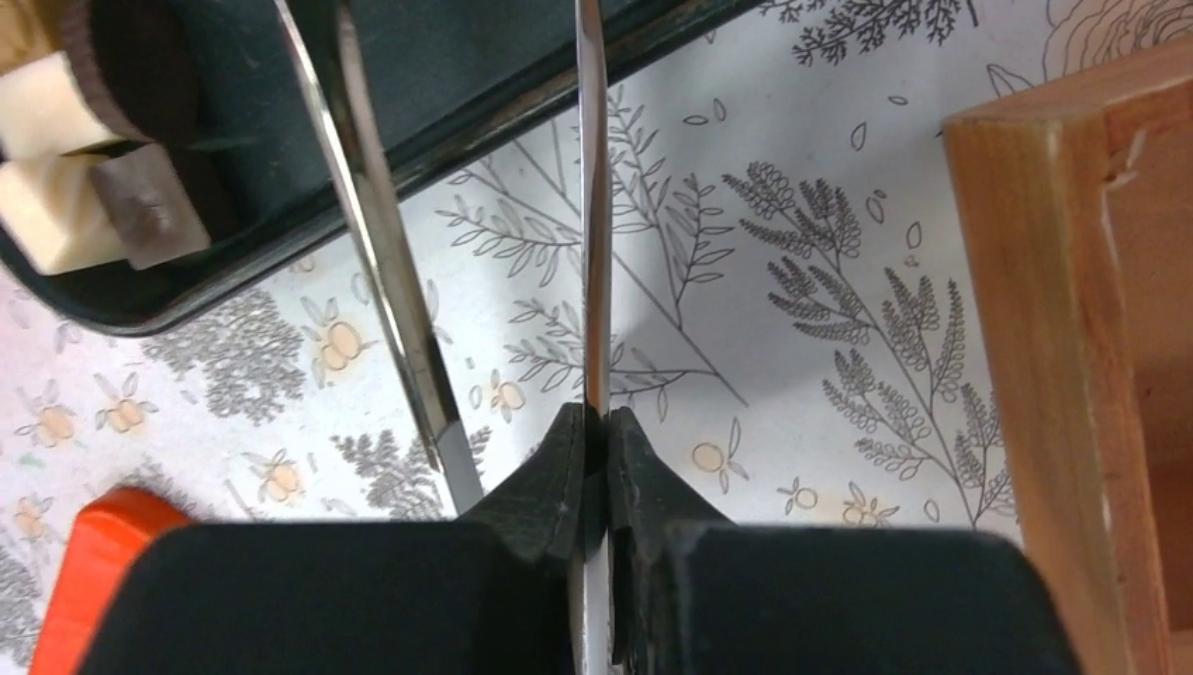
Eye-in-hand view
For a person standing where the camera is and facing the same way, which hand, right or left, is nearer to the wooden divided crate seen at 1071,153?
Answer:
right
In a horizontally flipped, selfie-style version of this photo, is the chocolate seen at 163,197 on the left or right?
Answer:
right
